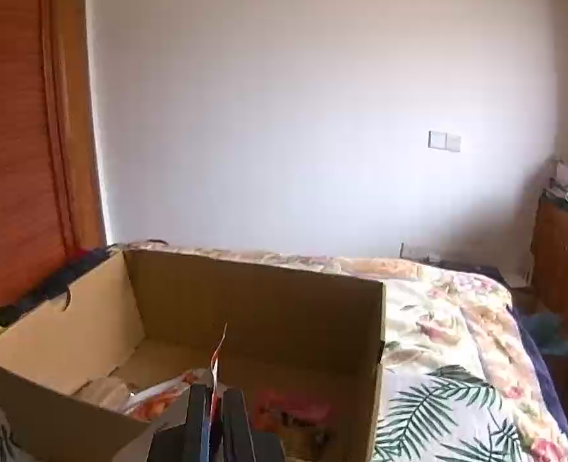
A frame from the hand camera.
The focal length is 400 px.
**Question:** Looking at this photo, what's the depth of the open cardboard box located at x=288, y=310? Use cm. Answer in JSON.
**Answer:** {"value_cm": 41.7}

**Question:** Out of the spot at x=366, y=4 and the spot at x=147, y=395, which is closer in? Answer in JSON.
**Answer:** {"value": "spot at x=147, y=395"}

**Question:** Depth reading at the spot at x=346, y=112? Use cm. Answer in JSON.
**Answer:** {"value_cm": 193.5}

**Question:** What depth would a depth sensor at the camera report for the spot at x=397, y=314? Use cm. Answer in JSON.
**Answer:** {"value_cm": 108.3}

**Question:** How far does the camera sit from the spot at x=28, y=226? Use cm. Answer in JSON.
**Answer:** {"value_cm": 105.5}

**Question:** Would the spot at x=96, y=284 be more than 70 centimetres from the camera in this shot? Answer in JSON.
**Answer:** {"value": false}

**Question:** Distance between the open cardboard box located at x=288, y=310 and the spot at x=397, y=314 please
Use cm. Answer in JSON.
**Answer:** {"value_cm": 75.4}

